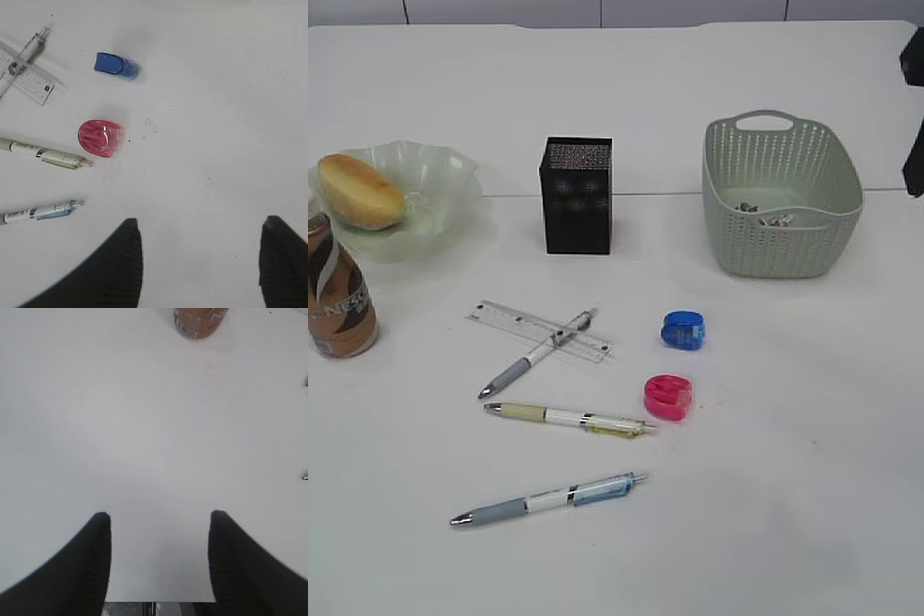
> is the pink sharpener located at (99,137) left of the jaws
yes
> how far forward along the tool axis is the pink sharpener located at (99,137) relative to the finger tips
Measure in centimetres.
24.2
